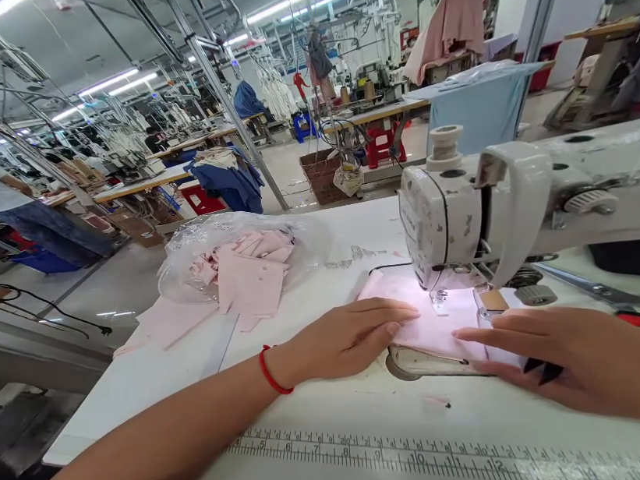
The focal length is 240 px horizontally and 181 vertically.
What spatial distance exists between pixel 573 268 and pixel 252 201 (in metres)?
1.739

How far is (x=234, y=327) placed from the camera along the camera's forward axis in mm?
332

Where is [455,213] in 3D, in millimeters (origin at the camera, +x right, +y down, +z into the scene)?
(75, -19, 147)

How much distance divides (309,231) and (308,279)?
0.422ft

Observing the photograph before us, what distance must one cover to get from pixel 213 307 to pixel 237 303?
1.51 inches

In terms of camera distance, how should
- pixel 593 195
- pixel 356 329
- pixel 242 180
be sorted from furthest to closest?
1. pixel 242 180
2. pixel 356 329
3. pixel 593 195

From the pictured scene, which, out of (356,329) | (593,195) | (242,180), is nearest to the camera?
(593,195)

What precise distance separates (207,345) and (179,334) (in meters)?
0.056

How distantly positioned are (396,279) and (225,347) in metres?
0.259

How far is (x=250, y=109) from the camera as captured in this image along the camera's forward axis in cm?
398.2

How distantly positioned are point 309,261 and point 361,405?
0.250 metres

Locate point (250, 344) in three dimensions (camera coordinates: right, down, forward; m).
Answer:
(-0.089, 0.176, 0.297)

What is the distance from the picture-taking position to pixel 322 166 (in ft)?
6.126

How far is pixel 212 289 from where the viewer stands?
1.268 ft

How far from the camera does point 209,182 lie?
5.270 feet

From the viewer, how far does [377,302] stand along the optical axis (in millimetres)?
262

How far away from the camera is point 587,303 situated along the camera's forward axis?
0.857 feet

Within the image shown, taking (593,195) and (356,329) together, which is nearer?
(593,195)

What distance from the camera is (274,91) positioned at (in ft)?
11.530

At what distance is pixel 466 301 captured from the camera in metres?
0.294

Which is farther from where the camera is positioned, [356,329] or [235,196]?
[235,196]

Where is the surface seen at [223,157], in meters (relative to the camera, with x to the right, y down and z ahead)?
(-0.650, -0.728, 1.578)

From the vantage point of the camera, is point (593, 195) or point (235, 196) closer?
point (593, 195)
